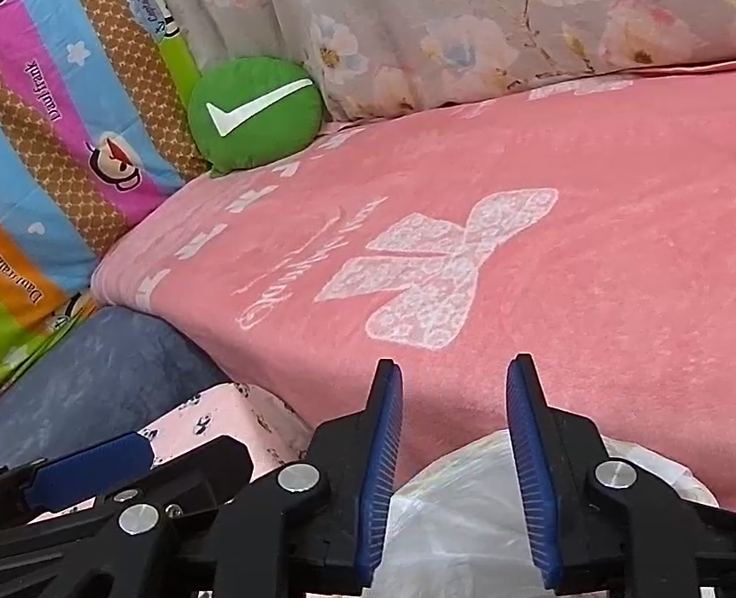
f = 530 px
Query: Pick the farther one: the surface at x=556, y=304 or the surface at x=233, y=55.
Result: the surface at x=233, y=55
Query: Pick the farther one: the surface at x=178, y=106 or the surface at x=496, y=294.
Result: the surface at x=178, y=106
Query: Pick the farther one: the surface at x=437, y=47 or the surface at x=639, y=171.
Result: the surface at x=437, y=47
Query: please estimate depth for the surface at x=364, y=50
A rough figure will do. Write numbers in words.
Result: one thousand sixty-seven millimetres
